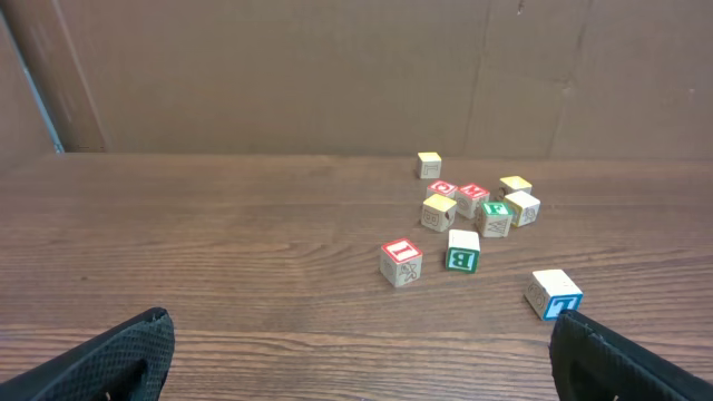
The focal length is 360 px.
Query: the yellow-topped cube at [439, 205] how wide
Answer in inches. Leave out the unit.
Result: 1.5
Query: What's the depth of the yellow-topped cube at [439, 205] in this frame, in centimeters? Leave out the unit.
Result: 41.8
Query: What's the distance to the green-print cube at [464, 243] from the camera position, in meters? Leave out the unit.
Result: 0.357
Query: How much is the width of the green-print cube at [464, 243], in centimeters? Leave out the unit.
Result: 3.0
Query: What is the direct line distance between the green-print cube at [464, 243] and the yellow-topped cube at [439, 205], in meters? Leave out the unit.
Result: 0.071
